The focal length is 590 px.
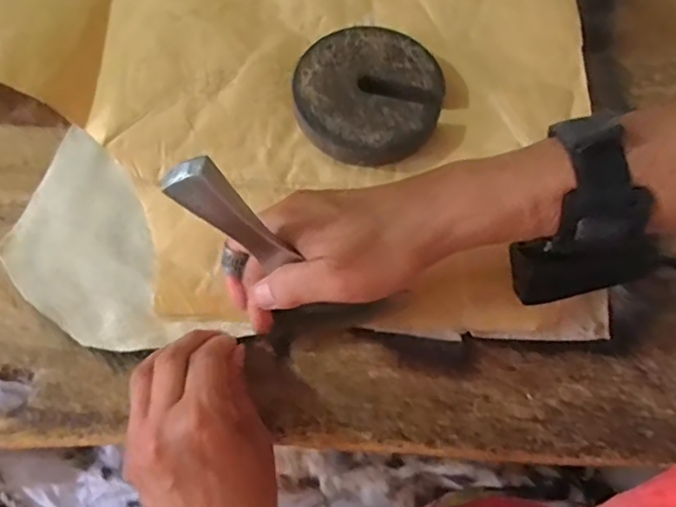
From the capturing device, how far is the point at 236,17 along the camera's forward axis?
420 mm

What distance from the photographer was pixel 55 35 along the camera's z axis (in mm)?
395

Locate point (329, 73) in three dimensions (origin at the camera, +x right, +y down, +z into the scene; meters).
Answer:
(-0.006, -0.119, 0.394)

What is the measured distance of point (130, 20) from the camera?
0.415 meters

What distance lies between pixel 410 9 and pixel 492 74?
79mm

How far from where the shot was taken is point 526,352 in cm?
36.2

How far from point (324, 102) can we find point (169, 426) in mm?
220

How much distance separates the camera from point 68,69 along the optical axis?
1.283ft

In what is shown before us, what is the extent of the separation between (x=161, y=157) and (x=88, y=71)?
8.1cm

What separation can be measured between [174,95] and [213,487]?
0.252 metres

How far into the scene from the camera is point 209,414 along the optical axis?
27.9cm

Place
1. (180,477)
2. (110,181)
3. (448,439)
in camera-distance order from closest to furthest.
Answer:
(180,477) < (448,439) < (110,181)

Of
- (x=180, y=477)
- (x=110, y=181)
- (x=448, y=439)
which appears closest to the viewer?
(x=180, y=477)

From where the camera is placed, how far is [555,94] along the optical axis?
1.306ft

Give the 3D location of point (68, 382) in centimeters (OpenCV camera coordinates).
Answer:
(-15.8, 7.5, 34.2)

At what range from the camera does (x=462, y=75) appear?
41.4 centimetres

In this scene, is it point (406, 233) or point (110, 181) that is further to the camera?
point (110, 181)

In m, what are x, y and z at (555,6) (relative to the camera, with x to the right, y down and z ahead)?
(0.152, -0.172, 0.422)

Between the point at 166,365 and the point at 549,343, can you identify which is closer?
the point at 166,365

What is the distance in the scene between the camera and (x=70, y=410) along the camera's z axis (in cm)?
33.5

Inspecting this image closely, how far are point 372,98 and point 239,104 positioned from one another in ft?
0.294

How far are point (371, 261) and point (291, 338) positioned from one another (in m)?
0.105

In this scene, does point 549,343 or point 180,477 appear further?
point 549,343
